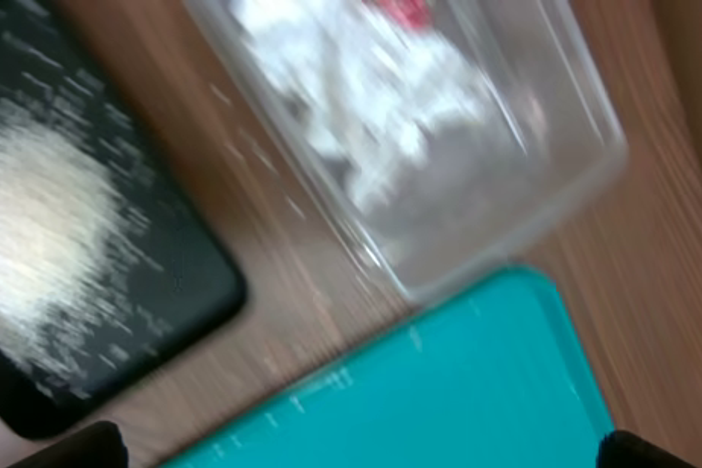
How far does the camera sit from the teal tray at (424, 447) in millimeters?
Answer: 447 mm
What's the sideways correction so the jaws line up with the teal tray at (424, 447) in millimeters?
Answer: 55 mm right
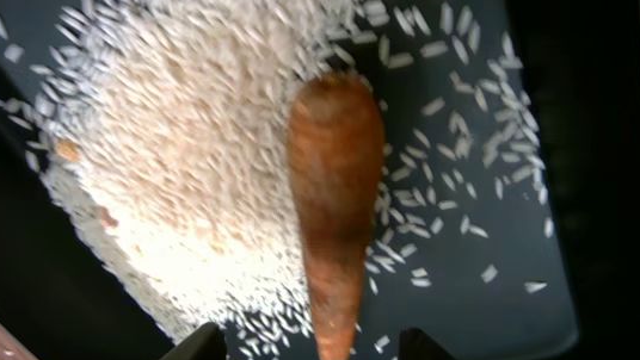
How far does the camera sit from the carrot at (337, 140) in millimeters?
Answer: 95 mm
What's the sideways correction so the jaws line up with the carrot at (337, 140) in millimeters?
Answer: 7 mm right
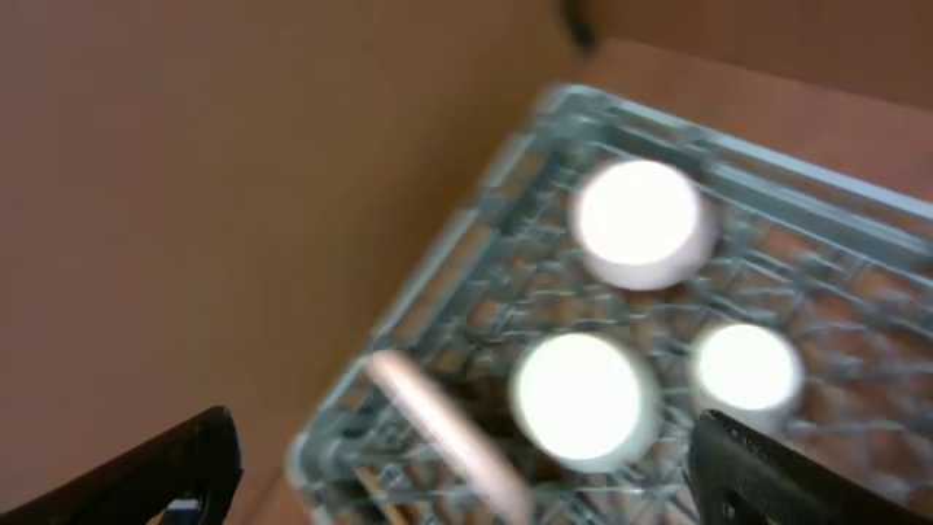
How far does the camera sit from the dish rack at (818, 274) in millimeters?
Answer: 397 mm
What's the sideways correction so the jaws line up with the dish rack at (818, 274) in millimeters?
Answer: 300 mm right
